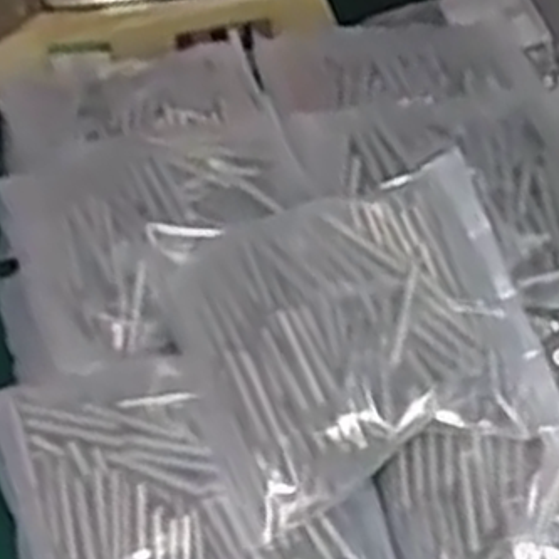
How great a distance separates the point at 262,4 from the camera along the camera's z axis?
1008 millimetres

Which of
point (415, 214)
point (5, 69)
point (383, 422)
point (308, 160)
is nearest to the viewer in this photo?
point (383, 422)

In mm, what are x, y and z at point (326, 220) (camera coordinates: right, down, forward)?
(27, -33, 703)

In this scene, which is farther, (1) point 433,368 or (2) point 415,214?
(2) point 415,214

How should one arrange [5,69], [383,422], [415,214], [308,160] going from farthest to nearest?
[5,69], [308,160], [415,214], [383,422]

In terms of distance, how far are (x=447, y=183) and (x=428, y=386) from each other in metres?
0.15

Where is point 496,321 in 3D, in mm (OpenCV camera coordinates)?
(119, 23, 676)

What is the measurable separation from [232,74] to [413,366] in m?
0.33

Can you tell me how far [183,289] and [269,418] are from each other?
0.10 meters

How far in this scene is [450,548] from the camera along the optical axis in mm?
628

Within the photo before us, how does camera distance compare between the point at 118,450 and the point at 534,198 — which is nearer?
the point at 118,450

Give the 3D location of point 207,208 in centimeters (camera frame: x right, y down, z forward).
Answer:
(-4.4, -4.3, 76.3)

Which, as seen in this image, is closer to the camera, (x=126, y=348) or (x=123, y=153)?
(x=126, y=348)

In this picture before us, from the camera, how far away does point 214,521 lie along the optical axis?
0.64 metres

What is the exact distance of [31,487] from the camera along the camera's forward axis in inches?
26.40

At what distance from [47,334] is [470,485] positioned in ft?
0.85

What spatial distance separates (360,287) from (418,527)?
5.17 inches

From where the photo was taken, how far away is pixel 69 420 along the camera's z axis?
2.235ft

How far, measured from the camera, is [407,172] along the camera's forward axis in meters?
0.77

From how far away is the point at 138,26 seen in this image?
3.306ft

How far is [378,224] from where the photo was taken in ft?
2.30

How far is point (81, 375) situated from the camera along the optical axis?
27.38 inches

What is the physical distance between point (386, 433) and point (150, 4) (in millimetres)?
490
